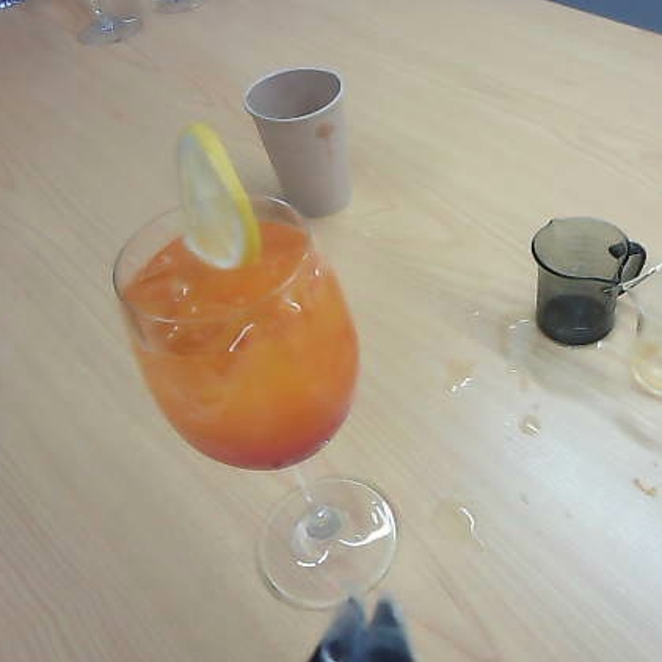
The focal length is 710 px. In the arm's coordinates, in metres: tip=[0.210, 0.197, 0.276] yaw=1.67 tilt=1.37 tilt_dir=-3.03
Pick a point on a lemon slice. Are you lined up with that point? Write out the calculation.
Lemon slice: pixel (220, 225)
Going straight down, the gripper lands: below the picture
Gap right in the picture ~ -0.071 m
Gap up in the picture ~ 0.158 m
Picture right, in the arm's axes = (cos(yaw), sin(yaw)) = (cos(1.67), sin(1.67)) = (-0.099, 0.995)
Picture up, in the arm's axes = (-sin(yaw), cos(yaw)) = (-0.995, -0.099)
Move = gap right * picture right + gap up * picture up = -0.071 * (-0.099, 0.995) + 0.158 * (-0.995, -0.099) = (-0.150, -0.086) m
Target = tip + move = (0.210, 0.197) + (-0.150, -0.086) = (0.060, 0.111) m
Distance to move = sqrt((-0.150)**2 + (-0.086)**2) = 0.173 m
Lined up (within 0.02 m)? 0.173 >= 0.02, so no
